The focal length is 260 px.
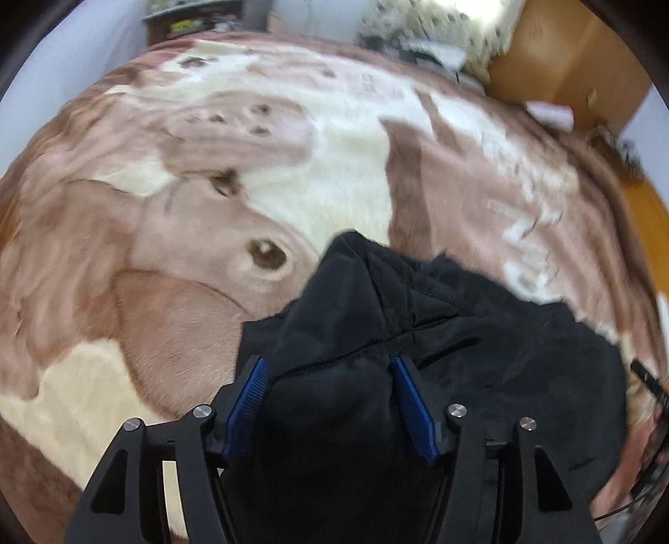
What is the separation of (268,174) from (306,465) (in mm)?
287

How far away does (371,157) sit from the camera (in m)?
0.329

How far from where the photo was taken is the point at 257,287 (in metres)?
0.226

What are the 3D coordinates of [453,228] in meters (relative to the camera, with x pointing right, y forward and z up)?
(0.162, 0.311, 0.088)

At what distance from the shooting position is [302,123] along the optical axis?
332 mm

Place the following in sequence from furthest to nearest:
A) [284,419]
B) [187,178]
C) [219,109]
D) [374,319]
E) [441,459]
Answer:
[219,109] → [187,178] → [374,319] → [284,419] → [441,459]

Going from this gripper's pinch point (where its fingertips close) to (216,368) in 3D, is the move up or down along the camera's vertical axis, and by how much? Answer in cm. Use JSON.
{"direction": "down", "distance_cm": 2.4}

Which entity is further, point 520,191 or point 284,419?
point 520,191

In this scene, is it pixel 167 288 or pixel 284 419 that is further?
pixel 167 288

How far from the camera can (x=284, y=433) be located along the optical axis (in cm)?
11.7

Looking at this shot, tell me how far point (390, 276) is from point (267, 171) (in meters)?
0.207

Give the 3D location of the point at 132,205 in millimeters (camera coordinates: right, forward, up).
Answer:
(-227, 220, 102)

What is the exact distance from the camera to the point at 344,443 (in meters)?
0.117

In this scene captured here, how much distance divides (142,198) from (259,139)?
0.555 ft

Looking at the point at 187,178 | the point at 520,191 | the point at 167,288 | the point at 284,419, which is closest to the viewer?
the point at 284,419

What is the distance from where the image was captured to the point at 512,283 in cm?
29.7

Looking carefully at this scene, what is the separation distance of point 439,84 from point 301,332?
94.7cm

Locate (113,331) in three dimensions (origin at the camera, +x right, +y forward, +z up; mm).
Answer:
(-199, 174, -34)

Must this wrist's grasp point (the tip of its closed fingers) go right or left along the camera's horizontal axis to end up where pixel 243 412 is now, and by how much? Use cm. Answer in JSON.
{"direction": "left", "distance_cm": 3.2}

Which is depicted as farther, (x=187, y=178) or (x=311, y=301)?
(x=187, y=178)

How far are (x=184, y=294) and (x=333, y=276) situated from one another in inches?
5.56

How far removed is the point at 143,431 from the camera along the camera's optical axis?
0.199 ft

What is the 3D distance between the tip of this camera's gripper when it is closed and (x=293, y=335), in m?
0.027

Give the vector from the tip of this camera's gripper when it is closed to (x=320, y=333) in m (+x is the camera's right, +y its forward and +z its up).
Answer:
(-0.006, 0.012, 0.013)

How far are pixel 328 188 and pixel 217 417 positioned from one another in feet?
0.901

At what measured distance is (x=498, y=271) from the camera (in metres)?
0.300

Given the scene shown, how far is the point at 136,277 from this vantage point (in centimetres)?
19.8
